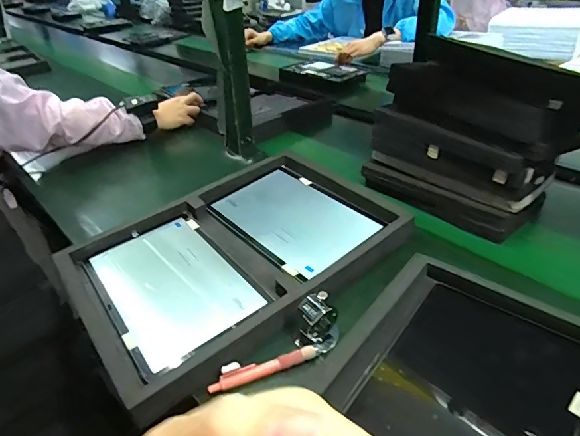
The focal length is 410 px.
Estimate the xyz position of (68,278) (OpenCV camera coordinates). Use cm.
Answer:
(-31.6, 8.6, 57.7)

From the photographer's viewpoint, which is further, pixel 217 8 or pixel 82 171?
pixel 82 171

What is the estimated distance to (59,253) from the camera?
1.907ft

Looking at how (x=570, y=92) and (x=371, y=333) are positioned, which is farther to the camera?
(x=570, y=92)

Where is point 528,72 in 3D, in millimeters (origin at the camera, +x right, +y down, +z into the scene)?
(347, -212, 599)

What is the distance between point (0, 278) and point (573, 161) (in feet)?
4.030

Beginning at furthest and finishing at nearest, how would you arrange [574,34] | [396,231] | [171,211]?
1. [574,34]
2. [171,211]
3. [396,231]

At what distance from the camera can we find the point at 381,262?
572 millimetres

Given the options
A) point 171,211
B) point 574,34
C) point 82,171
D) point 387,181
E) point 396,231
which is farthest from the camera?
point 574,34

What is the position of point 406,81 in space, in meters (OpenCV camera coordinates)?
(0.192, -0.225, 0.675)

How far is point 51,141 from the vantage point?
0.851 m

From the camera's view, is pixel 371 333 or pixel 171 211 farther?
pixel 171 211

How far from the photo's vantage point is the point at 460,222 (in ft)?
2.060

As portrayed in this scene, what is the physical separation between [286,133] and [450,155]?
0.445 m

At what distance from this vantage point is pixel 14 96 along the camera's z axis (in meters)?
0.806

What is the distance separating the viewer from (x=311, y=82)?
1.284 metres

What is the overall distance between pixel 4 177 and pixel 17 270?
51.6cm

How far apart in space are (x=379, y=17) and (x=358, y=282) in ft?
5.161

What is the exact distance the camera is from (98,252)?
23.19 inches

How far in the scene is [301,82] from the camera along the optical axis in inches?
50.75

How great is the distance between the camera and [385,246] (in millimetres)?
560

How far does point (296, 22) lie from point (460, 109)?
145.5 centimetres

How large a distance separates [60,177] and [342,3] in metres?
1.483
